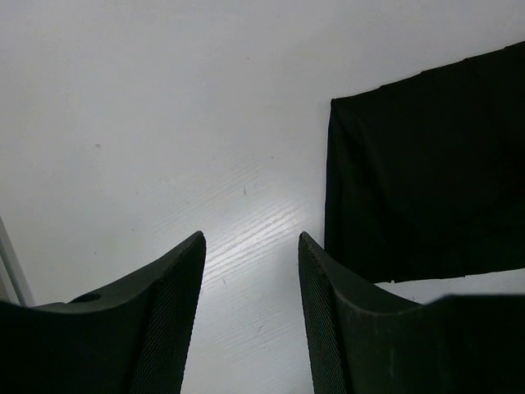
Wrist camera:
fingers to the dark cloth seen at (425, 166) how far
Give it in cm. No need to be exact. Roughly 26 centimeters
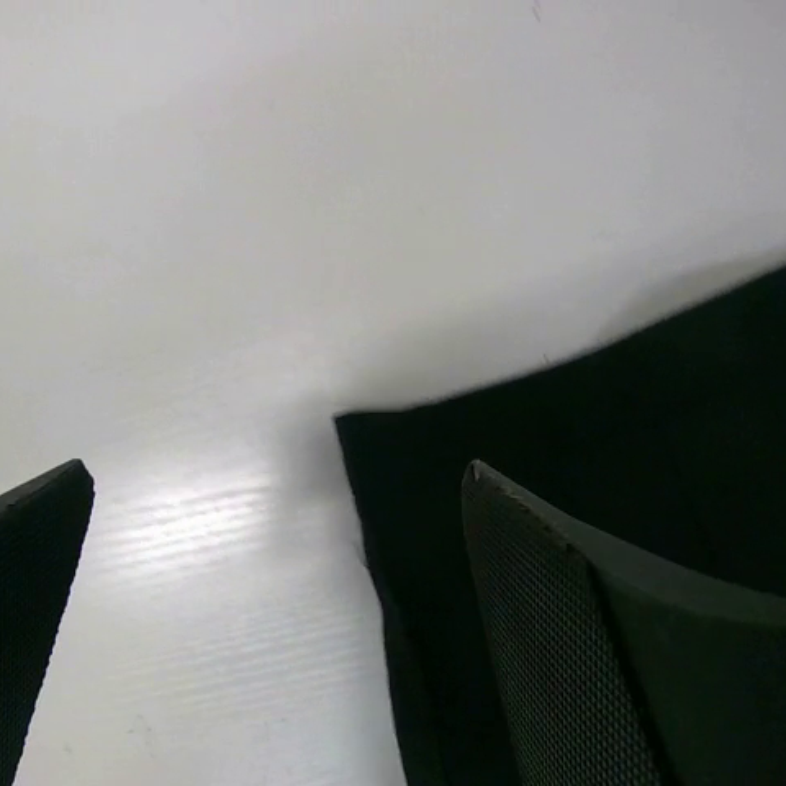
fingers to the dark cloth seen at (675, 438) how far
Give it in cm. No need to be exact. Roughly 19 centimeters
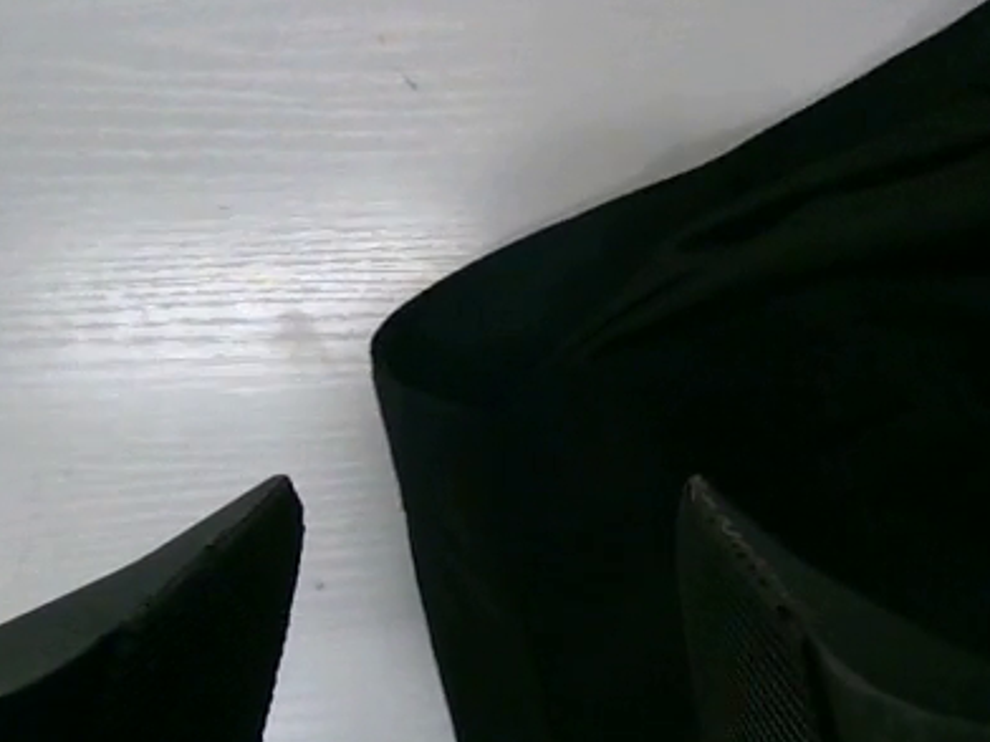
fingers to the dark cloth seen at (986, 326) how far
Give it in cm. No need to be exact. Roughly 15 centimeters
